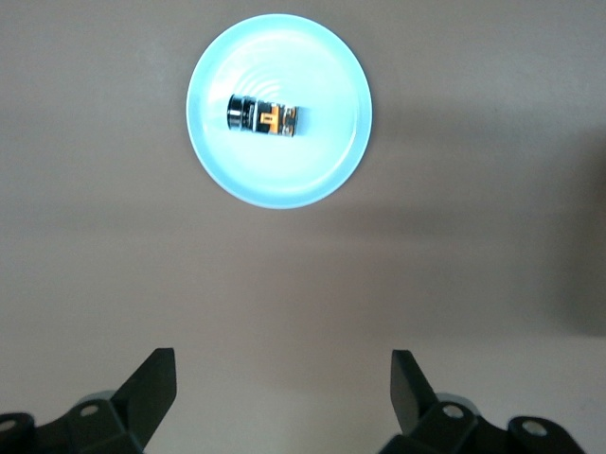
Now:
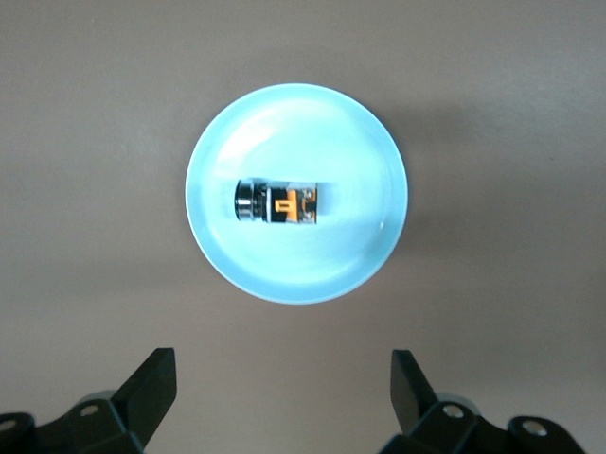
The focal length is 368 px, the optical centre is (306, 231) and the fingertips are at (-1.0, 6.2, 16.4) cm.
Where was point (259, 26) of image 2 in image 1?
out of view
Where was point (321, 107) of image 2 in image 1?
[306, 38]
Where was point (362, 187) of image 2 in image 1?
[335, 113]
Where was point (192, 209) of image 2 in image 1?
[191, 116]
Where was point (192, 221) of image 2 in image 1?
[190, 127]
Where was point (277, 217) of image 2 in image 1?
[261, 128]
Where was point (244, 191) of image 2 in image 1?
[236, 103]
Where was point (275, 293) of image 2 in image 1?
[255, 196]
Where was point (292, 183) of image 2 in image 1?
[277, 103]
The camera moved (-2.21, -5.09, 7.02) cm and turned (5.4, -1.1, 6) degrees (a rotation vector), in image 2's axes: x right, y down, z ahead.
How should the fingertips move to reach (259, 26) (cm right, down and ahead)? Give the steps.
Match in image 1: out of view, so can't triangulate
Estimated depth ~ 29.1 cm
Right of the camera = (x - centre x) * depth / focal length = (259 - 306) * 29.1 / 368 = -3.7 cm
Down from the camera = (y - centre y) * depth / focal length = (26 - 231) * 29.1 / 368 = -16.2 cm
Offset = (right, down, depth) - fingertips = (-3.7, -16.2, 29.1) - (-1.0, 6.2, 16.4) = (-2.7, -22.4, 12.7) cm
Would the fingertips close on that exact spot? no
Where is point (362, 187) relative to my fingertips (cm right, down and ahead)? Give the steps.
Match in image 1: (335, 113)
Lens distortion: small
Corrected for the turn = (335, 113) rotated by (-5.4, 1.1, -6) degrees = (331, 147)
Shift in y = 147 - 187 = -40 px
Pixels from centre = 147 - 231 = -84 px
Depth = (focal length * move down - pixels from centre * move ahead) / shift = (368 * (-5.09) - (-84) * 7.02) / (-40) = (-1873.12 - (-589.68)) / (-40) = -1283.44 / (-40) = 32.1 cm
Right of the camera = (x - centre x) * depth / focal length = (362 - 306) * 32.1 / 368 = 4.9 cm
Down from the camera = (y - centre y) * depth / focal length = (187 - 231) * 32.1 / 368 = -3.8 cm
Offset = (right, down, depth) - fingertips = (4.9, -3.8, 32.1) - (-1.0, 6.2, 16.4) = (5.9, -10.0, 15.7) cm
Would the fingertips close on that exact spot? no
